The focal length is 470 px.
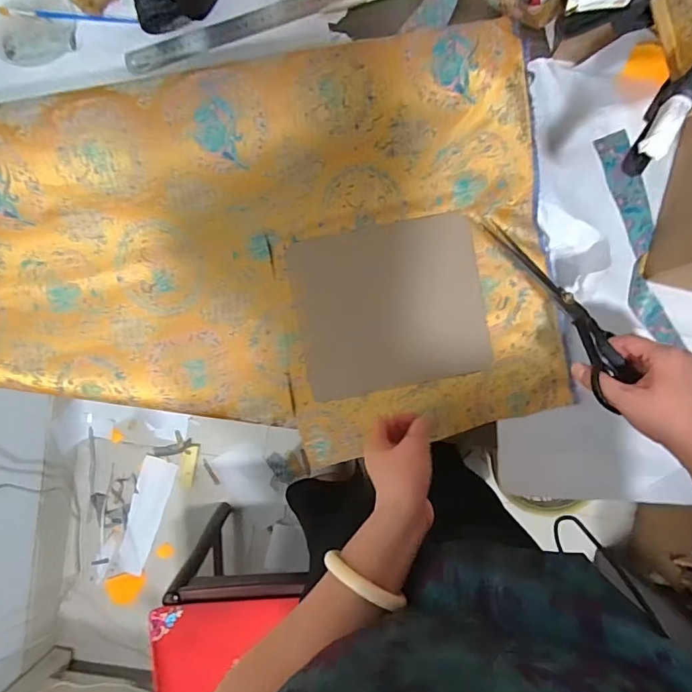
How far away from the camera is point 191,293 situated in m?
0.591

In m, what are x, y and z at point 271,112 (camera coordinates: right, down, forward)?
(-0.075, -0.237, 0.515)

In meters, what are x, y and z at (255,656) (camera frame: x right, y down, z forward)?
(-0.071, 0.247, 0.352)

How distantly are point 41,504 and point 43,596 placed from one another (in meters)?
0.232

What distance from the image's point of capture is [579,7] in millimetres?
364

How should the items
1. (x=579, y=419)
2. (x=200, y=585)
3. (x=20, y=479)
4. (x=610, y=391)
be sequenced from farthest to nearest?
1. (x=20, y=479)
2. (x=200, y=585)
3. (x=579, y=419)
4. (x=610, y=391)

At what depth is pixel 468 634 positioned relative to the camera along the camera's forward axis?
261 millimetres

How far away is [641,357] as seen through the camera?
420 mm

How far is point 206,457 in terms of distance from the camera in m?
1.266

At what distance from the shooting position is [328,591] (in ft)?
1.191

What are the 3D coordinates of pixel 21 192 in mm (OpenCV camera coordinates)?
(-341, -158, 538)

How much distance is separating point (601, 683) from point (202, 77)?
1.926ft

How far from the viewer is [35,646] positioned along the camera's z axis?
1095mm

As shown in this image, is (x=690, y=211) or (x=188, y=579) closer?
(x=690, y=211)

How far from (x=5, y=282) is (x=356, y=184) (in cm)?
42.6

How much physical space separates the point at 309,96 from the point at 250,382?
317 mm

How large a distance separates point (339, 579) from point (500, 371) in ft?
1.034

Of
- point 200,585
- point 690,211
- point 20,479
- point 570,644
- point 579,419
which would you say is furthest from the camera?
point 20,479

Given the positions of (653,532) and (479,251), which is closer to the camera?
(479,251)

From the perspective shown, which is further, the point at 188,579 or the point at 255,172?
the point at 188,579

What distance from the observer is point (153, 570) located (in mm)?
1223

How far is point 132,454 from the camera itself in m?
1.254

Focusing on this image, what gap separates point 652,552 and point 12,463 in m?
1.537
